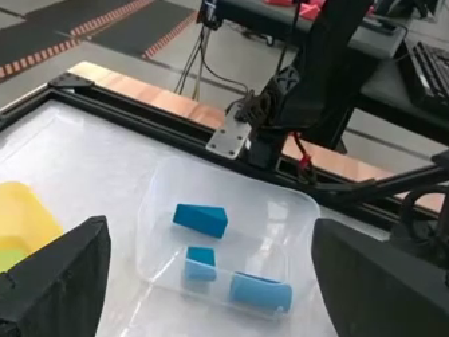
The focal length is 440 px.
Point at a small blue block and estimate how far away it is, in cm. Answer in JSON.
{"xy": [204, 218], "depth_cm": 53.3}
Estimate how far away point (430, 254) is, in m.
0.397
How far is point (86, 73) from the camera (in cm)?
82.8
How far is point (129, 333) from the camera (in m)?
0.414
